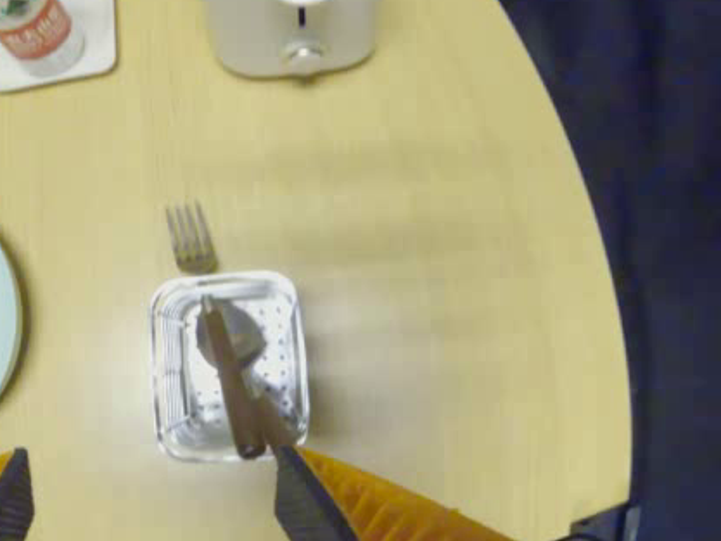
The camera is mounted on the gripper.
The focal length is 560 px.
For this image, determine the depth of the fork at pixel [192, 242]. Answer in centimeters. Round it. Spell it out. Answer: Thirty-six centimetres
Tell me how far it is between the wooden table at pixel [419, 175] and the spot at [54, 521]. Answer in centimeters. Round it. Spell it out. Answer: Thirty-eight centimetres
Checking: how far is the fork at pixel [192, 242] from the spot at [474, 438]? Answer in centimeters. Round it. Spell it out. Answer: Twenty-five centimetres
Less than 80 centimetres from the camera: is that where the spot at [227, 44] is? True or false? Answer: True
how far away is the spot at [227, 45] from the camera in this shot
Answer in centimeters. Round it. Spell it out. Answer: Thirty-five centimetres
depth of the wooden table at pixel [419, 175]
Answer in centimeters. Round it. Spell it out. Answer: Forty centimetres
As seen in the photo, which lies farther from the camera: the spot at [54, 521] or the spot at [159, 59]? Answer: The spot at [159, 59]
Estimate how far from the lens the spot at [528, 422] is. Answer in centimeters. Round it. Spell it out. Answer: Thirty-seven centimetres
